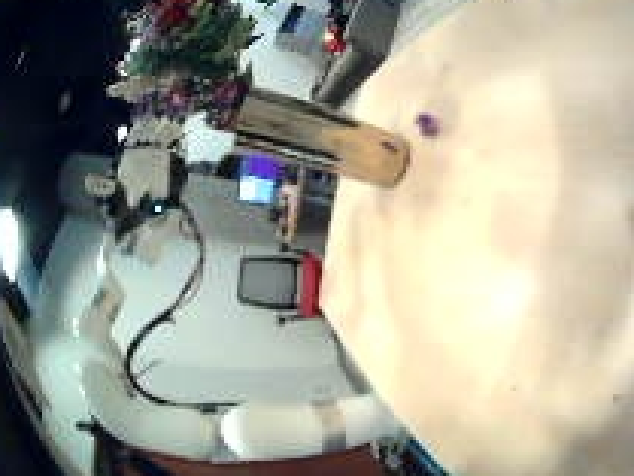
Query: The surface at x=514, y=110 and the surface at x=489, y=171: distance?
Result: ~80 millimetres
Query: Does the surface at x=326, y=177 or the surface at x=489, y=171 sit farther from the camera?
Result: The surface at x=326, y=177
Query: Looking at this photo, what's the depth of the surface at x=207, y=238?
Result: ~2451 millimetres
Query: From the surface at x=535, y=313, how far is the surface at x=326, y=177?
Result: ~1685 millimetres
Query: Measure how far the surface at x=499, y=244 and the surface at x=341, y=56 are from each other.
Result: ~3346 millimetres
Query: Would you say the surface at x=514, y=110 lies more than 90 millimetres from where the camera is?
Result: Yep
